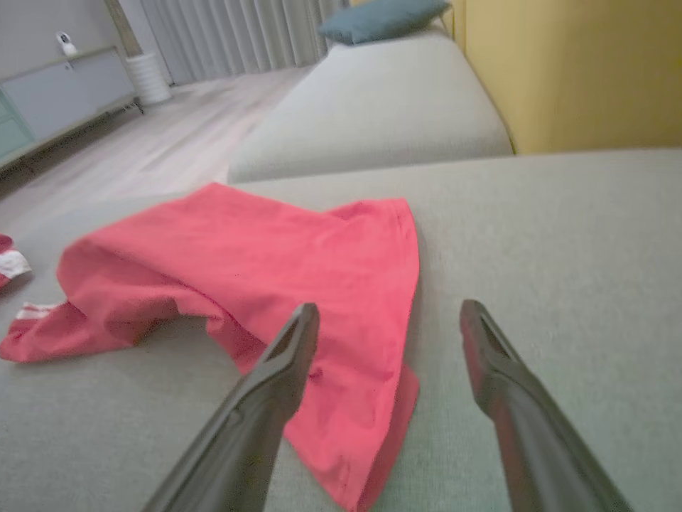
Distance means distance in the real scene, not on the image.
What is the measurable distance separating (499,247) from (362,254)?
11.5 centimetres

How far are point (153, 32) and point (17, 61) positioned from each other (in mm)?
1588

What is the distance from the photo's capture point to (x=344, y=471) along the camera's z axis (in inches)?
6.70

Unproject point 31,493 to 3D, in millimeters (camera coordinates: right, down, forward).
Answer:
(-200, 152, 225)

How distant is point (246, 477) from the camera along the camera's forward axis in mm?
61

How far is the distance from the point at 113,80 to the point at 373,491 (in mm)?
3351

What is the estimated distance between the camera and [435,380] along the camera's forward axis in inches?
8.16

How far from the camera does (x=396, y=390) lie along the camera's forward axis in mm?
193

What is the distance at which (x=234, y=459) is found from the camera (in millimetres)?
61

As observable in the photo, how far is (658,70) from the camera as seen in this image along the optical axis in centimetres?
42.6

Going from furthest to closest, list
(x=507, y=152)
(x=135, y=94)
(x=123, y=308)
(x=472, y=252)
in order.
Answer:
1. (x=135, y=94)
2. (x=507, y=152)
3. (x=472, y=252)
4. (x=123, y=308)

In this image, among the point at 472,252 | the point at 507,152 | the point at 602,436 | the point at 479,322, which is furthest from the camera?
the point at 507,152

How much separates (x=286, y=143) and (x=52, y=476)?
604 millimetres

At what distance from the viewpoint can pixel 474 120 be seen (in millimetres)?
647

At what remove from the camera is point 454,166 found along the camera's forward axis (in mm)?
433

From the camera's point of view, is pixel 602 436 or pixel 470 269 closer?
pixel 602 436

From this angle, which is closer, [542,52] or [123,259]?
[123,259]

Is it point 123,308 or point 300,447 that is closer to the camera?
point 300,447

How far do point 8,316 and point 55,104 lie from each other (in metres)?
2.551

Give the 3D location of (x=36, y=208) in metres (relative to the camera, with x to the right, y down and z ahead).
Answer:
(-1.422, -0.218, 1.785)

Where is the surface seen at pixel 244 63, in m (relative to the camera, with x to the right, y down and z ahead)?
(-0.940, -1.899, 3.726)

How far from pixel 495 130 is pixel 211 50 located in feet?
12.678

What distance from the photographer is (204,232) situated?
31.1cm
